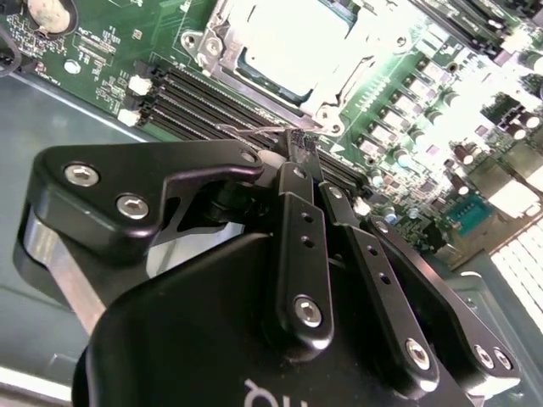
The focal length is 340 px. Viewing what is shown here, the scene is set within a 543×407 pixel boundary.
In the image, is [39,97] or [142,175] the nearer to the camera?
[142,175]

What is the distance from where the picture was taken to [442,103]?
187 mm

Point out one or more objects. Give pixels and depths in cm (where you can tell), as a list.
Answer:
- cpu cover (222, 47): 17.1 cm
- thin wire locking lever (255, 129)

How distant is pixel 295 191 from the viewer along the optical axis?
11.6cm

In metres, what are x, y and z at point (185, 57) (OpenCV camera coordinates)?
(-0.045, -0.078, 0.181)

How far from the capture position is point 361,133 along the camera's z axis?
201 millimetres

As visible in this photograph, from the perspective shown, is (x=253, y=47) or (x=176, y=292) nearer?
(x=176, y=292)

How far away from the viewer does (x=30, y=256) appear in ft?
0.26

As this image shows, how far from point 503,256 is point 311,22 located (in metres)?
0.17

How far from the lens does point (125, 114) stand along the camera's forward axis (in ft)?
0.60

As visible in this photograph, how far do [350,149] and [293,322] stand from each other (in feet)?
0.52

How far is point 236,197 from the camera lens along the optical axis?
115 mm

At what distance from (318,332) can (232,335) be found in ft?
0.05

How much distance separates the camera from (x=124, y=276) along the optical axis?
0.07 meters

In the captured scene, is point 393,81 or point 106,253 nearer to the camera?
point 106,253

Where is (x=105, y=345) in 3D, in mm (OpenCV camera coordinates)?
(-26, 23, 53)

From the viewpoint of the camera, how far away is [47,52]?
0.599ft
